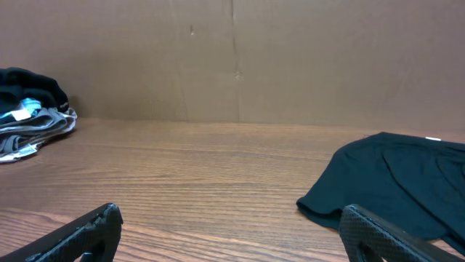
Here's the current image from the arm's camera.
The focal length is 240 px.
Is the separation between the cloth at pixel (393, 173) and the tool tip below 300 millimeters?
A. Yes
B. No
B
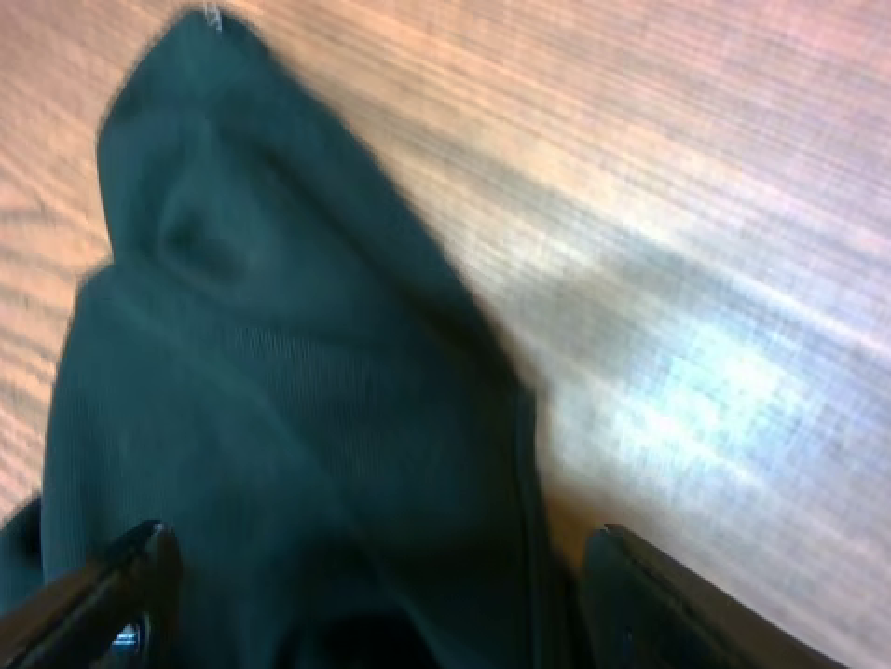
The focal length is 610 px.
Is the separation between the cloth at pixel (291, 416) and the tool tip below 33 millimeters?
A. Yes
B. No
B
